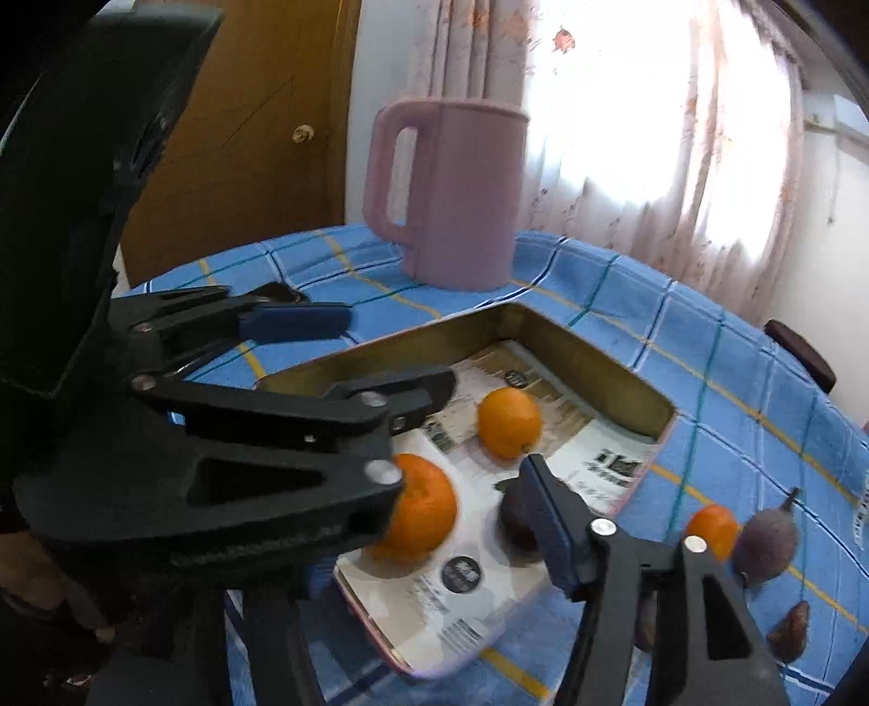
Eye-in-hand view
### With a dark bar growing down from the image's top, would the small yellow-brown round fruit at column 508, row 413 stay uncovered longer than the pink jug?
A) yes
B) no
A) yes

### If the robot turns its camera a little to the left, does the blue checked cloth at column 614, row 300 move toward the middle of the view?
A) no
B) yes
A) no

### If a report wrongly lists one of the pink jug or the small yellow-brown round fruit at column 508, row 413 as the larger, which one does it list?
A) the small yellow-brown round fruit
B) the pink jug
A) the small yellow-brown round fruit

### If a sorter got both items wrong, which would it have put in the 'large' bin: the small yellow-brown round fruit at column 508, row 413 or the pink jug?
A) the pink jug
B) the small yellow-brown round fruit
B) the small yellow-brown round fruit

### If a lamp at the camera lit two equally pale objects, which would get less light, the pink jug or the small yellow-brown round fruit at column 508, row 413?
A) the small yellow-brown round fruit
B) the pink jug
B) the pink jug

